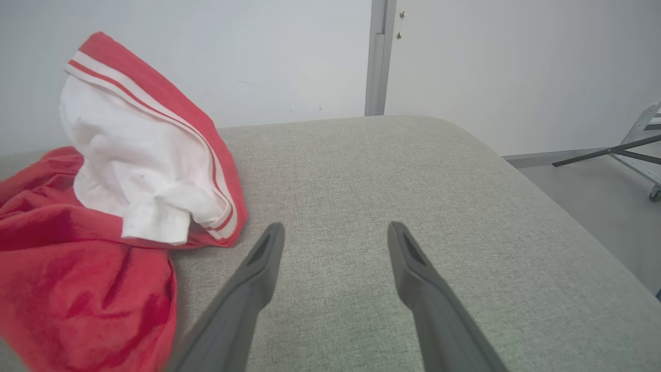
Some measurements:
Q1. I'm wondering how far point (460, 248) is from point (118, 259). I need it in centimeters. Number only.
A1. 23.9

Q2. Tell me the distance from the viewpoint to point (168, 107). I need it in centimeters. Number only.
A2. 18.1

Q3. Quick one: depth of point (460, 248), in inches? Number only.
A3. 8.1

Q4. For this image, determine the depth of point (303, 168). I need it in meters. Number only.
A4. 0.284

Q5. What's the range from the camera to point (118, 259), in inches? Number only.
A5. 5.9

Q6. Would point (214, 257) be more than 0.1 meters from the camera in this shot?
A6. Yes

